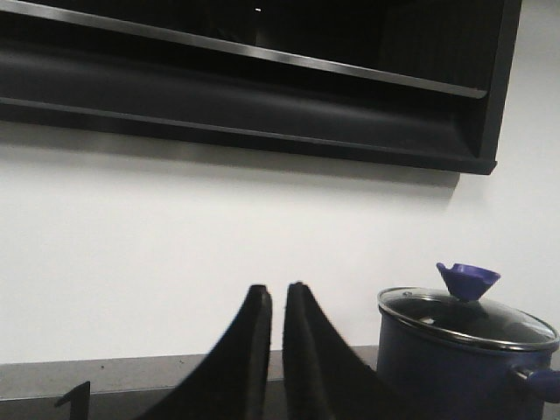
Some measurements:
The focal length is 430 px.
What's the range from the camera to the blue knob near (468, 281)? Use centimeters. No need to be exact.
~42 cm
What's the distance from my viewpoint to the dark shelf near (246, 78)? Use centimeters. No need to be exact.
~59 cm
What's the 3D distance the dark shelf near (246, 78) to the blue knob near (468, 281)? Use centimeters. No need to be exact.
~37 cm
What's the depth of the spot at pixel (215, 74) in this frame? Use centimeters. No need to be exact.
~58 cm
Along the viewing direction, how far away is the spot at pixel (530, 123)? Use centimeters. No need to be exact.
~78 cm
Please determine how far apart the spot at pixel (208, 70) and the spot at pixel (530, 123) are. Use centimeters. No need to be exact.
~58 cm
